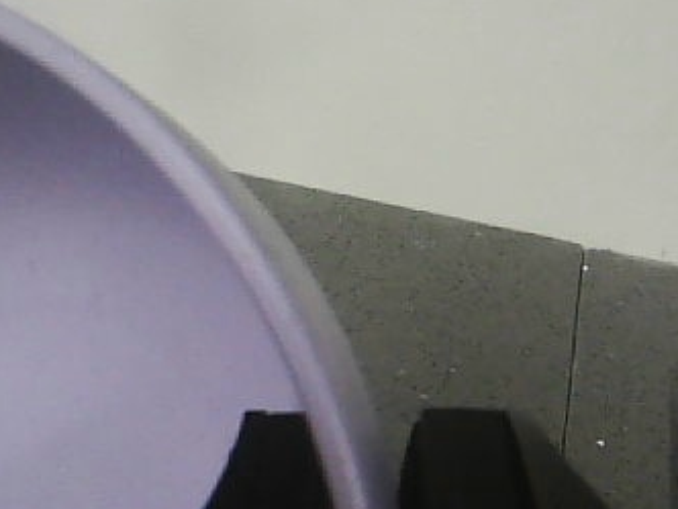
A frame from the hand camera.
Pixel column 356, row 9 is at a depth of 58.1 centimeters.
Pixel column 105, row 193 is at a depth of 14.2 centimeters.
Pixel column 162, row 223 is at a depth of 14.1 centimeters.
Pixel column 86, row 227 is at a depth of 14.8 centimeters.
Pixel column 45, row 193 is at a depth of 14.6 centimeters.
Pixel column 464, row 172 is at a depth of 63.2 centimeters.
